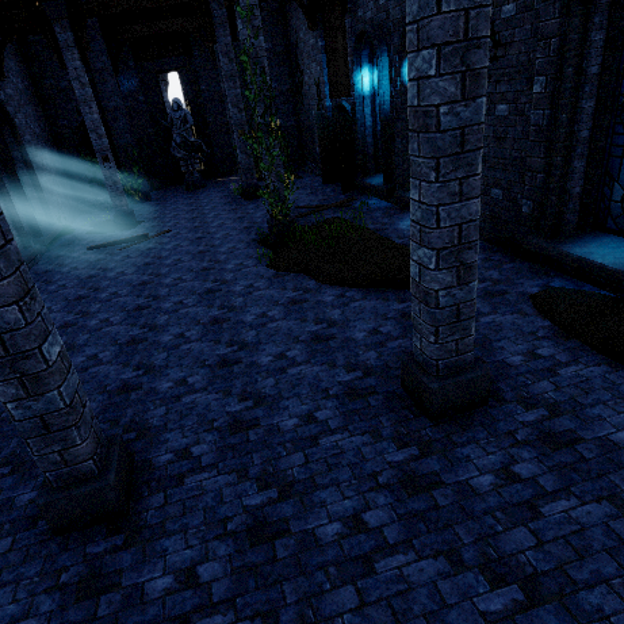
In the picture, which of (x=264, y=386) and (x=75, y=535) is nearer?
(x=75, y=535)

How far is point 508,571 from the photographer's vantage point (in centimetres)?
337

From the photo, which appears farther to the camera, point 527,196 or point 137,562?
point 527,196

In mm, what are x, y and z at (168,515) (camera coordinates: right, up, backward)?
(-1414, -1987, -4123)

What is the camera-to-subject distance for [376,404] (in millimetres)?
5254

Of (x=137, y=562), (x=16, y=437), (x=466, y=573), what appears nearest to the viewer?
(x=466, y=573)

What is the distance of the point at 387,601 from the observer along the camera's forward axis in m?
3.25

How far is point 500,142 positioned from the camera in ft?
27.5

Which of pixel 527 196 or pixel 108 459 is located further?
pixel 527 196

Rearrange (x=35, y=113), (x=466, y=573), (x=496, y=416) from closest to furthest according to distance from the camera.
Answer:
(x=466, y=573) → (x=496, y=416) → (x=35, y=113)

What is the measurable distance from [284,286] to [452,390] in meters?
4.78

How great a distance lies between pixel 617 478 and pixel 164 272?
9.50m

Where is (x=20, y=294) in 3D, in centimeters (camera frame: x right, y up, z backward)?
(-228, 14, -323)

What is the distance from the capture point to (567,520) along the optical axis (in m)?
3.70

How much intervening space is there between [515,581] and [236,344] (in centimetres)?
479

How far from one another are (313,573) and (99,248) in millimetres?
12946

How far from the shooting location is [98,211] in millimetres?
19631

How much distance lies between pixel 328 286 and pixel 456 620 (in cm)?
610

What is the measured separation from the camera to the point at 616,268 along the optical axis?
20.7 feet

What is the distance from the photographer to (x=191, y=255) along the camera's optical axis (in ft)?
38.0

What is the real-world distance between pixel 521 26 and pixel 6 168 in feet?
44.4

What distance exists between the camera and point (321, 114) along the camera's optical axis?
16.3 m

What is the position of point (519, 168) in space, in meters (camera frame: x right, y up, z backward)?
(3.68, 2.57, -8.09)
